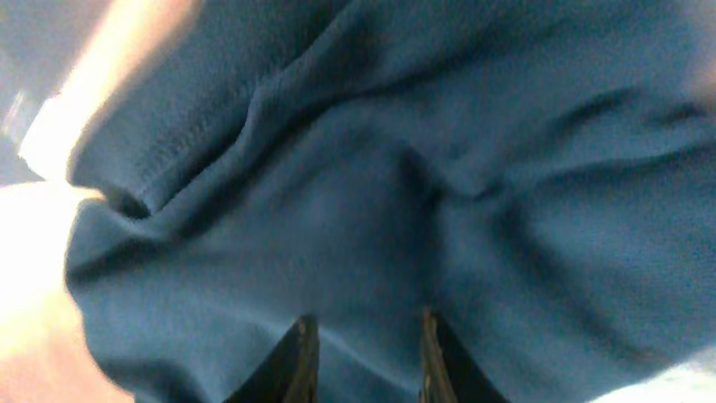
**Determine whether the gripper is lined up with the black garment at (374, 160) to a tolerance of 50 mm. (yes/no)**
Yes.

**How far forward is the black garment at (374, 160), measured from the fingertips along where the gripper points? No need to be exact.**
The black garment at (374, 160): 77 mm.

